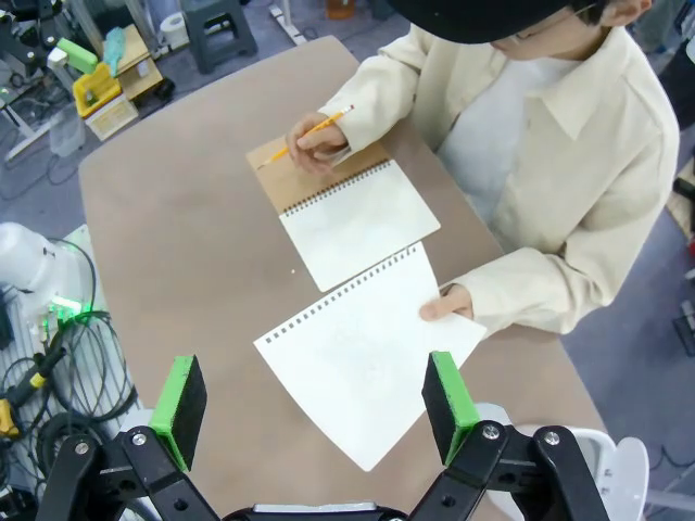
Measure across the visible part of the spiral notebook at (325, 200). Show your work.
Actual size ≈ 20.7 cm
Opposite edges: (283, 224), (396, 162)
Size in the image = √((396 - 283)² + (224 - 162)²) = 129 px
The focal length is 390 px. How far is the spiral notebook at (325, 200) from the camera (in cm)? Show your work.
Distance = focal length · actual size / size in the image = 390 · 20.7 / 129 = 62.6 cm
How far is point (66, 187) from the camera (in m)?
1.605
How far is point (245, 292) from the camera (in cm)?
56.3
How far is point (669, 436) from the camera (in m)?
1.240
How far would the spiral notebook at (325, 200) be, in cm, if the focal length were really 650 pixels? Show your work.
Distance = focal length · actual size / size in the image = 650 · 20.7 / 129 = 104.3 cm
